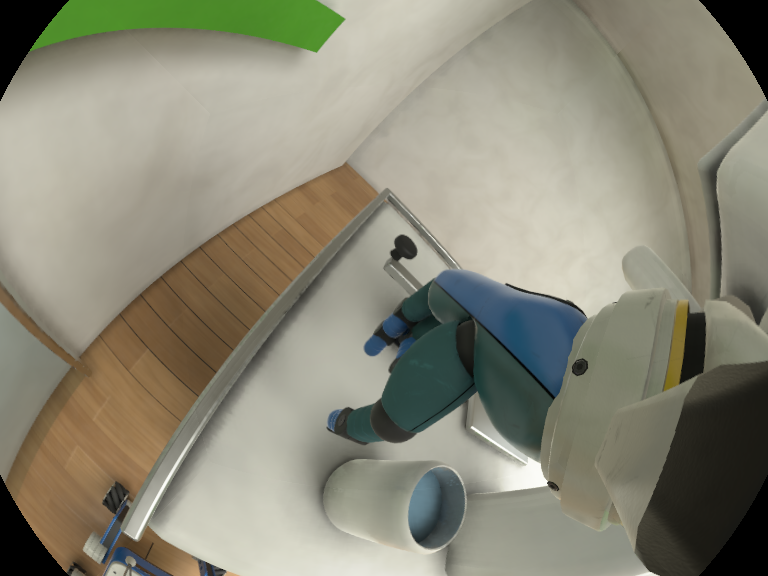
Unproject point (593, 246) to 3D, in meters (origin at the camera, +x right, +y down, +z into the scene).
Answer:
(2.302, -0.456, 2.147)

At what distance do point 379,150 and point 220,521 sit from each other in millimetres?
2679

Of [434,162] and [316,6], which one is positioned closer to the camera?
[316,6]

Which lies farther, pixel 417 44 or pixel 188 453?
pixel 417 44

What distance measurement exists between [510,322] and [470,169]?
8.252 feet

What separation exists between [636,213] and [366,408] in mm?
3287

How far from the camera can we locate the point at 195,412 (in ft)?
0.41

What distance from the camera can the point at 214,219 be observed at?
0.98m

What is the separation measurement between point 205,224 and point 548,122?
2678mm

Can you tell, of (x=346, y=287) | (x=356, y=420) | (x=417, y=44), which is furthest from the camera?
(x=417, y=44)

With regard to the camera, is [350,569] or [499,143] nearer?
[350,569]

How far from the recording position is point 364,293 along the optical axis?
319 millimetres

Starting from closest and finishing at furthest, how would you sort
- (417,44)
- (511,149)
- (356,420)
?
(356,420), (417,44), (511,149)

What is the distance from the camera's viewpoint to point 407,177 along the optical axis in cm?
239.9

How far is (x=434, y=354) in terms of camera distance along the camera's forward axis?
0.272 ft

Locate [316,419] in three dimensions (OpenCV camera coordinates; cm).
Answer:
(-5.8, 11.4, 19.8)

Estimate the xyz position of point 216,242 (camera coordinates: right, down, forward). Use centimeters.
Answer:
(-85.2, -23.1, 110.4)

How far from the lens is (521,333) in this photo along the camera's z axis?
62mm

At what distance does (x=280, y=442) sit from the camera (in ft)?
0.54

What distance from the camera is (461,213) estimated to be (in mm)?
2463

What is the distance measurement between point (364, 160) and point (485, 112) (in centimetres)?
128.6

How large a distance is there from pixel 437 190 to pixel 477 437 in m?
2.42

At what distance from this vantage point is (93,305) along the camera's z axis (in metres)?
0.44
